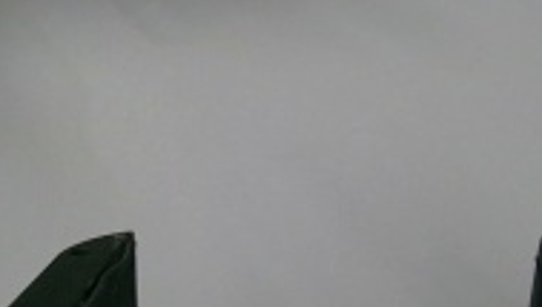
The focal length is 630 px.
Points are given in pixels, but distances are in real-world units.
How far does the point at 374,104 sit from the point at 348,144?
24 millimetres

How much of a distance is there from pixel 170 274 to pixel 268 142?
0.224 feet

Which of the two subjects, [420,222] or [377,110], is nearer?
[420,222]

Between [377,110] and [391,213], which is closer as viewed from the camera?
[391,213]

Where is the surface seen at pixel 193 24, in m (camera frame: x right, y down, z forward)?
(-0.038, -0.062, 0.313)

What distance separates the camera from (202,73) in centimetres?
28.6

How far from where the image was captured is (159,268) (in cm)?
21.3

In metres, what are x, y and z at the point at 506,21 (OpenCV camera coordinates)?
(0.104, -0.057, 0.282)

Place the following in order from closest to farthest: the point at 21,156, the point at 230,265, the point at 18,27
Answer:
the point at 230,265 < the point at 21,156 < the point at 18,27

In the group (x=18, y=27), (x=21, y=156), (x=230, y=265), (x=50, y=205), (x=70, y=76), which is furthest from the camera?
(x=18, y=27)

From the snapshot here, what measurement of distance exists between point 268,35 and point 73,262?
0.726 feet

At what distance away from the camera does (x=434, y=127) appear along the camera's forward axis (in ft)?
0.798

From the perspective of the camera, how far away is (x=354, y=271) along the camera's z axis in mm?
203

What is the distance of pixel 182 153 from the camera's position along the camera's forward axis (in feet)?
0.826

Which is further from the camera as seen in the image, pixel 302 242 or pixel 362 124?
pixel 362 124

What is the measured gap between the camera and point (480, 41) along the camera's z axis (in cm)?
27.5

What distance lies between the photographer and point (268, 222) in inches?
8.71

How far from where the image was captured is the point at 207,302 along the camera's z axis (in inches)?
7.92

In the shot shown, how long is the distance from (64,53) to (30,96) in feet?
0.104

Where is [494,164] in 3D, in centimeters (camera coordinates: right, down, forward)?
(8.1, 0.4, 22.6)

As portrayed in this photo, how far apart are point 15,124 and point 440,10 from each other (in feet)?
0.650

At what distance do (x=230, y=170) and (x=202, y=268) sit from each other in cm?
4.5

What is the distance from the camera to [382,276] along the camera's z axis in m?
0.200
